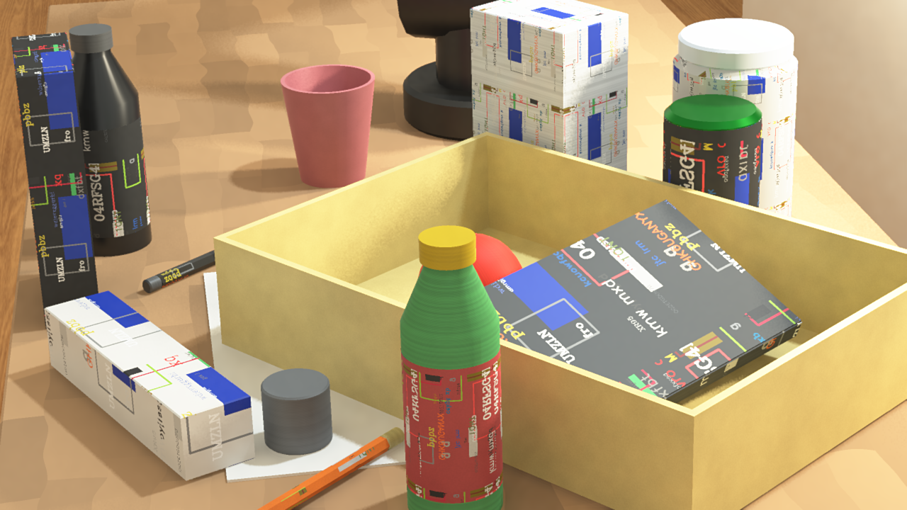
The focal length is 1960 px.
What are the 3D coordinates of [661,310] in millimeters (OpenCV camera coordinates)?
(127, 34, 1198)

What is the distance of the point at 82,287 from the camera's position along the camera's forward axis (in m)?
1.306

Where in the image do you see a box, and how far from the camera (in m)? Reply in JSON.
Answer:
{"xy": [55, 167], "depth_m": 1.271}

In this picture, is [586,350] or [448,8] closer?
[586,350]

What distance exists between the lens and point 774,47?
1348 mm

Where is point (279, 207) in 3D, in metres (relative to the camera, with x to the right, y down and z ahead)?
(-0.134, -0.036, 1.505)

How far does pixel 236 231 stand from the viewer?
1.260m

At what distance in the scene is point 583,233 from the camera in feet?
4.528

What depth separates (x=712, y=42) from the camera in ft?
4.458

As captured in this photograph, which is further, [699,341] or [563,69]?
[563,69]

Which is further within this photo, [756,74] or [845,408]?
[756,74]

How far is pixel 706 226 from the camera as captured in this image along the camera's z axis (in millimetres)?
1300

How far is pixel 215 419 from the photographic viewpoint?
3.643 ft

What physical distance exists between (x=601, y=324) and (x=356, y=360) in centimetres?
15.0

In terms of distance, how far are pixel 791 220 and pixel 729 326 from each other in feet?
0.315

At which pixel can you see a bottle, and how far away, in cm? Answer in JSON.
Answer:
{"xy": [451, 380], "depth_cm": 102.7}

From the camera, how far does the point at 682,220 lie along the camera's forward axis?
1260 millimetres

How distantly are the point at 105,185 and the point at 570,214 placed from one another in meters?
0.334

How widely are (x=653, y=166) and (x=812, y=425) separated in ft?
1.617
